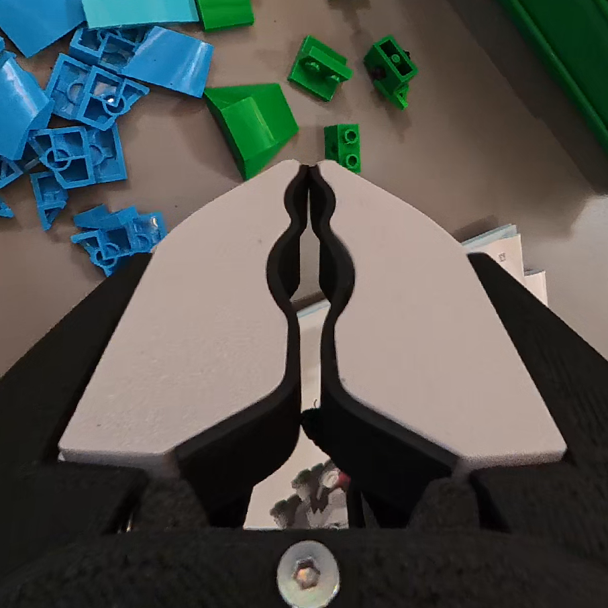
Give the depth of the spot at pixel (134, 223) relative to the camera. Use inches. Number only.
5.9
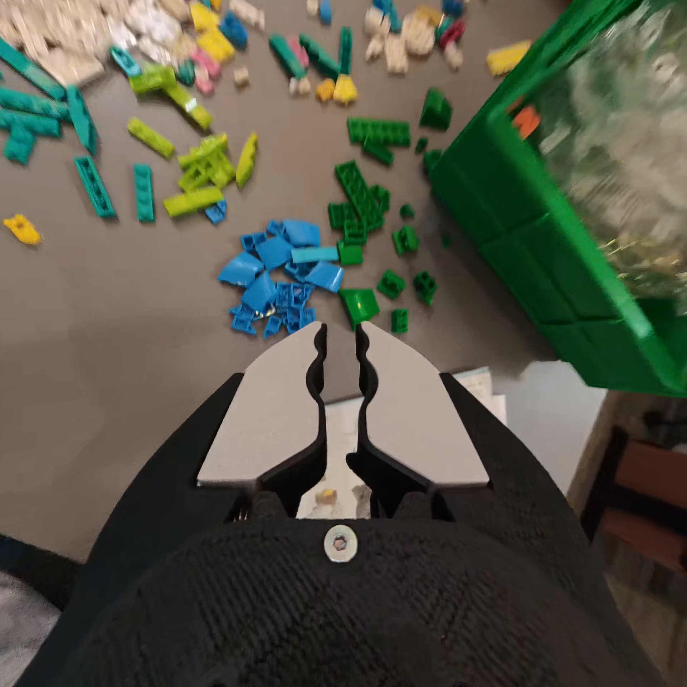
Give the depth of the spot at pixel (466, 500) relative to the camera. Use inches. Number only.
2.4
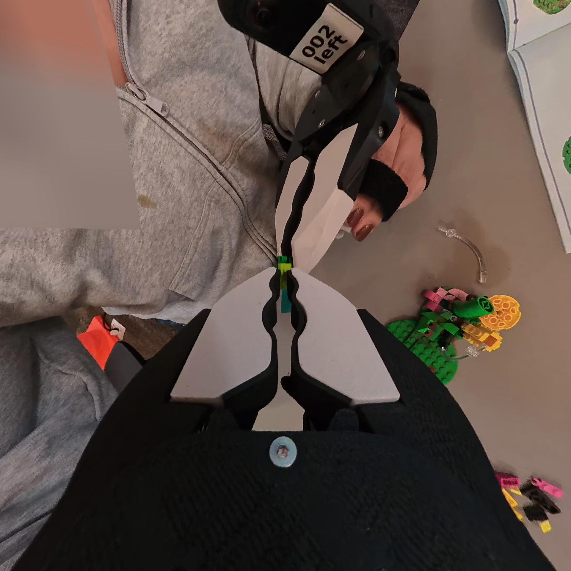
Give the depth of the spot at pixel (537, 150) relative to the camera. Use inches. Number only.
8.7
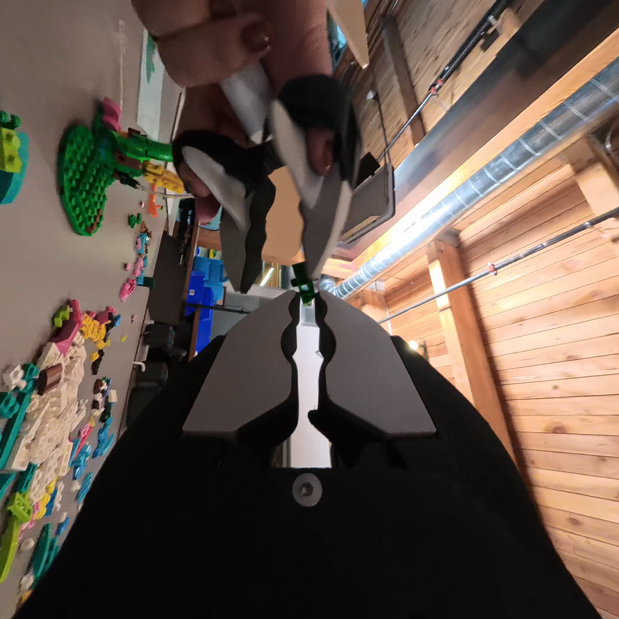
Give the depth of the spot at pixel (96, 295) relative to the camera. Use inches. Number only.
10.1
